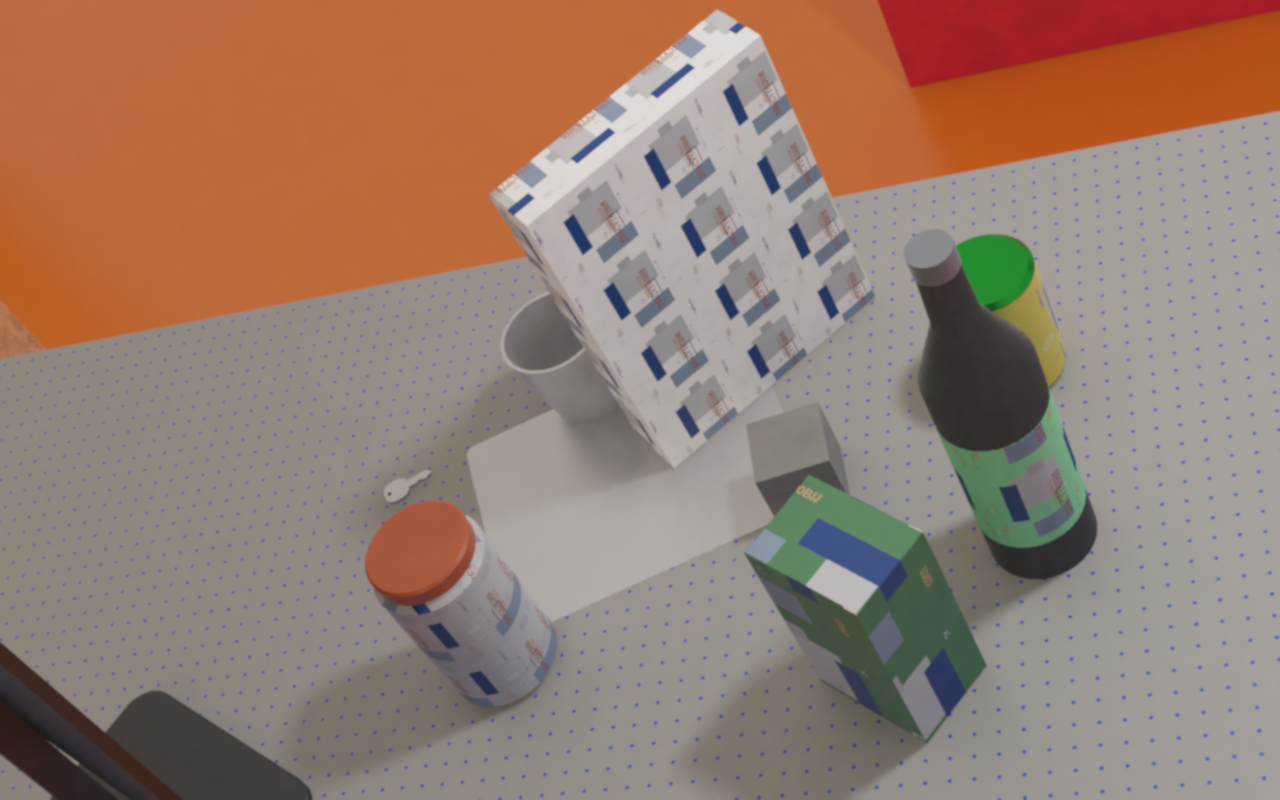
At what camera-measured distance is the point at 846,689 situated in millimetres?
1344

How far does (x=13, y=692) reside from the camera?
1146 mm

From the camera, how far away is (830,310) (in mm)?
1550

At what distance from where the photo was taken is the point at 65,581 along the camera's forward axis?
172.1cm

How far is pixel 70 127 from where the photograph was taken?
385.1 cm

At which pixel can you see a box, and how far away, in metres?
(868, 606), 1.203 metres

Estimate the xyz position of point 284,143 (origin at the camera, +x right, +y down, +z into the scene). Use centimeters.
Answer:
(-63.3, -45.7, 355.5)

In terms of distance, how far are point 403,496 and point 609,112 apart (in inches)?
16.12

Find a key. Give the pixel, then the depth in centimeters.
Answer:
(403, 487), 163.3 centimeters

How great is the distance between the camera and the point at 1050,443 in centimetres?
126.8

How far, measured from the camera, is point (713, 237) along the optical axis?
1.441 meters

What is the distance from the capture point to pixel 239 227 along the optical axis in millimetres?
3452

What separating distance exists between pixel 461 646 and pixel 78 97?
9.182 ft

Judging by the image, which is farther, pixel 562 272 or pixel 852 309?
pixel 852 309

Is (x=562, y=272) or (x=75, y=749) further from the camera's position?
(x=562, y=272)

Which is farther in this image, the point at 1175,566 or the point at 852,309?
the point at 852,309

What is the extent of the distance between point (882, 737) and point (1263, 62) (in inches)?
69.91

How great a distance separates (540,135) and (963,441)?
2132mm

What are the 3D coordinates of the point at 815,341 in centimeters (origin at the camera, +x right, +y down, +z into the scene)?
(13.7, -4.6, 155.8)
